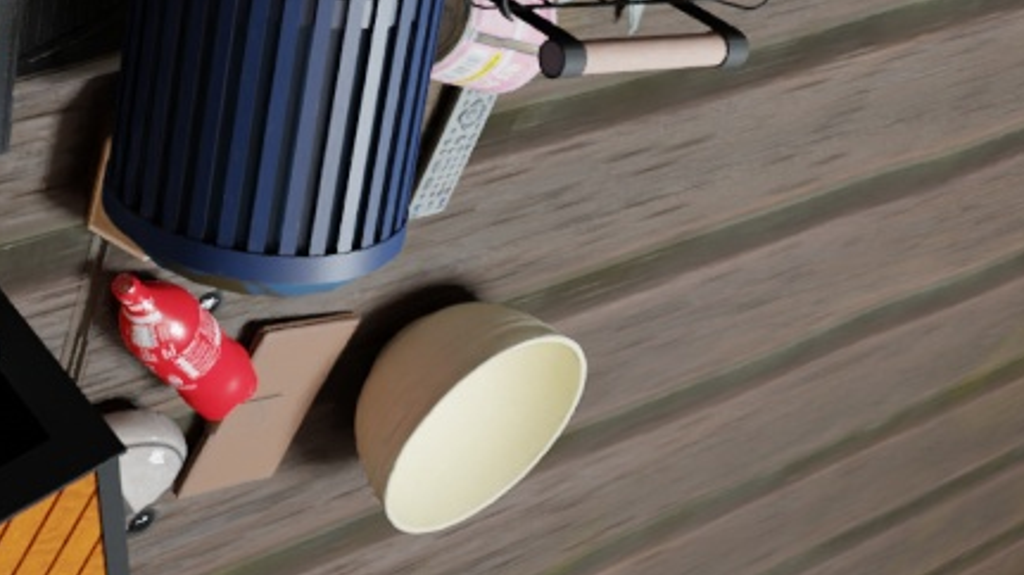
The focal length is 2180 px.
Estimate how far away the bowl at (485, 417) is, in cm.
129.5
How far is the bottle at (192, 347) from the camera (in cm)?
111.6
